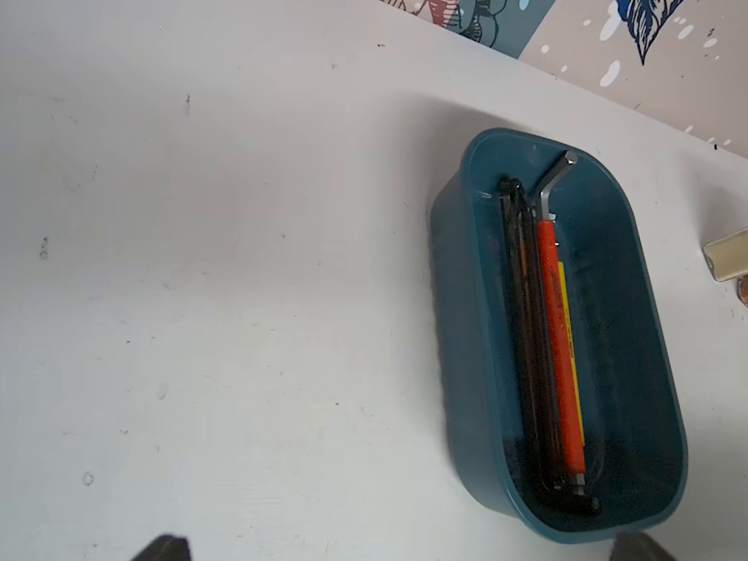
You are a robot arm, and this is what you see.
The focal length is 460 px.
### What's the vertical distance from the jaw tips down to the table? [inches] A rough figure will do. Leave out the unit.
7

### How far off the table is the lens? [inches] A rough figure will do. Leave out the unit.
11

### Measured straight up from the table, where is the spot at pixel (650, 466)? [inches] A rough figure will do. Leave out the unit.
2

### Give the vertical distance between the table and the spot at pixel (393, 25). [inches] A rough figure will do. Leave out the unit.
0

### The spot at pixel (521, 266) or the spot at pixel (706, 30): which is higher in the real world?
spot at pixel (706, 30)

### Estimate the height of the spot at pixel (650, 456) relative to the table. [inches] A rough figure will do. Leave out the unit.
2

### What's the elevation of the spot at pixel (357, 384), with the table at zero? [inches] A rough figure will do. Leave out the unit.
0

